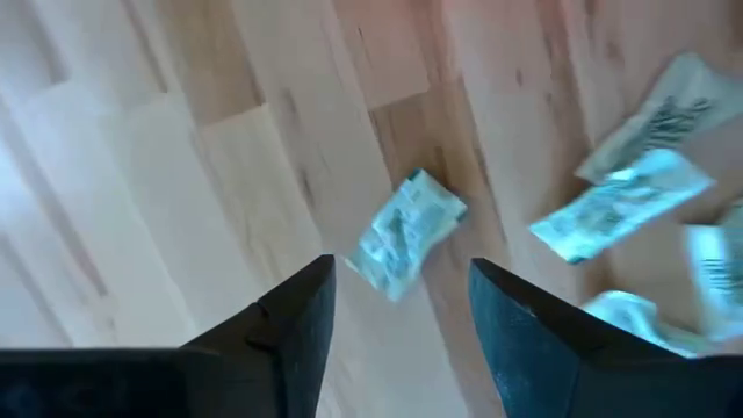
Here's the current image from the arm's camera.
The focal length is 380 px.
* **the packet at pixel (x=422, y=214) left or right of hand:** right
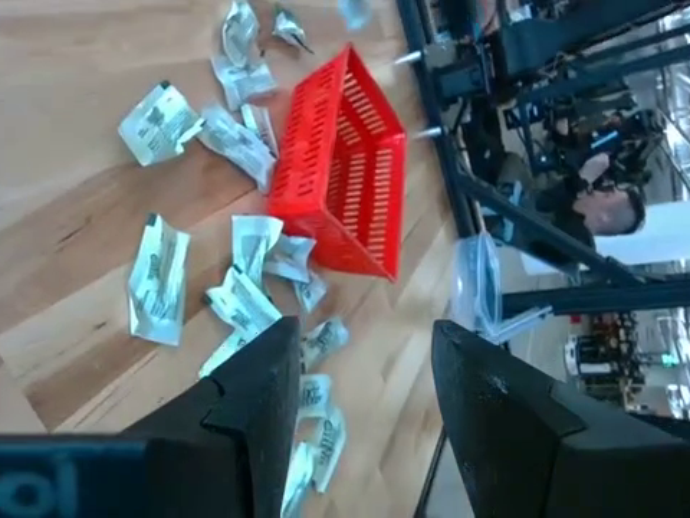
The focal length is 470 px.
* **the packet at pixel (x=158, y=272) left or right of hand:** left
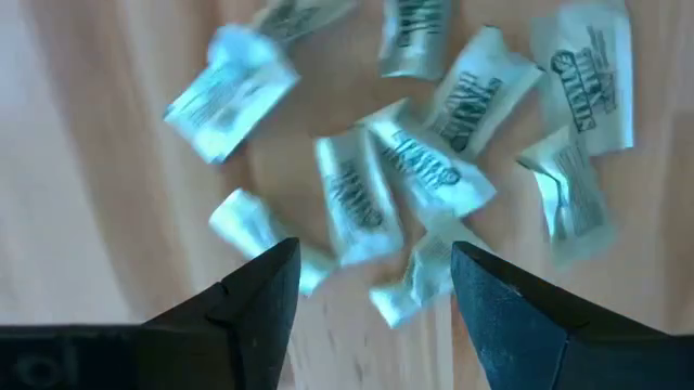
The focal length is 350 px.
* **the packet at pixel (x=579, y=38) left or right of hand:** right
